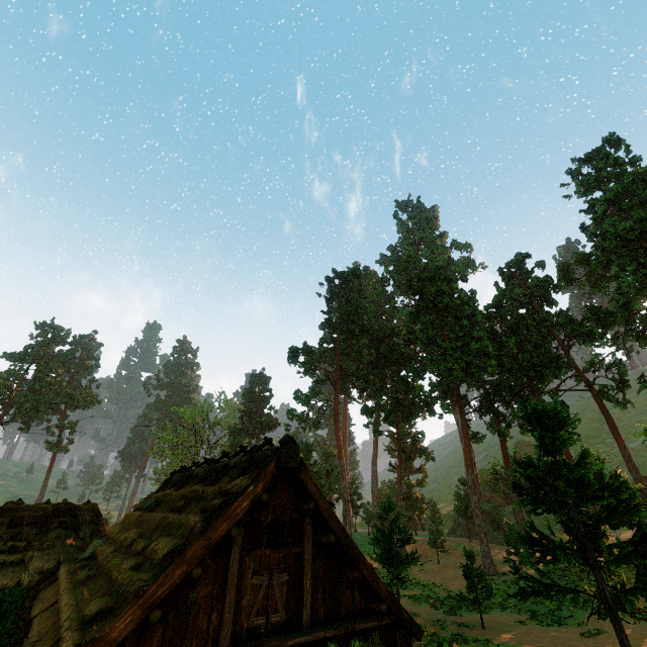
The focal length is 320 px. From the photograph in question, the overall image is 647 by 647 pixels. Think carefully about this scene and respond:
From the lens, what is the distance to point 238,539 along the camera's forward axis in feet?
25.7

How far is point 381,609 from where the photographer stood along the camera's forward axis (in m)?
8.78

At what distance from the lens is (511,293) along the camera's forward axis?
3666 cm

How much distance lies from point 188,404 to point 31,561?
61170 millimetres

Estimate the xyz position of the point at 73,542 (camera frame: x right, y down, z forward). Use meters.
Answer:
(-12.10, 10.58, 15.64)

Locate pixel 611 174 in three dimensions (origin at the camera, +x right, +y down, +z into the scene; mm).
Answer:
(36007, -18668, 40500)

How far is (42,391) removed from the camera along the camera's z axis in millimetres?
57438

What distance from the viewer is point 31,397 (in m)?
57.3

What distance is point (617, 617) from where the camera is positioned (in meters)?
9.29

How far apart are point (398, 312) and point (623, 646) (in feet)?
135

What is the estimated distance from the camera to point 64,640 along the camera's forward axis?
6.05m

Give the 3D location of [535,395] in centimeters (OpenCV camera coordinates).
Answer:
(1983, 677, 3030)

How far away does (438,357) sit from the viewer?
3694 centimetres

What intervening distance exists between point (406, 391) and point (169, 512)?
29.3 metres

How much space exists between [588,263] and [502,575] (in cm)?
3373

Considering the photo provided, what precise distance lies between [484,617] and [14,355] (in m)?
76.9

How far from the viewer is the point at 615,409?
5972cm

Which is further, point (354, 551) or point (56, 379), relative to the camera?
point (56, 379)

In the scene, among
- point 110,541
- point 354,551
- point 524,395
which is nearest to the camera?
point 354,551

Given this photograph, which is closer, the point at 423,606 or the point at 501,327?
the point at 423,606

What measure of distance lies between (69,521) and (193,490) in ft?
35.7

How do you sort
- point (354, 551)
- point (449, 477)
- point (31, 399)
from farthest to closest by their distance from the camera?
1. point (449, 477)
2. point (31, 399)
3. point (354, 551)

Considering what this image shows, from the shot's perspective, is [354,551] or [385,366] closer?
[354,551]
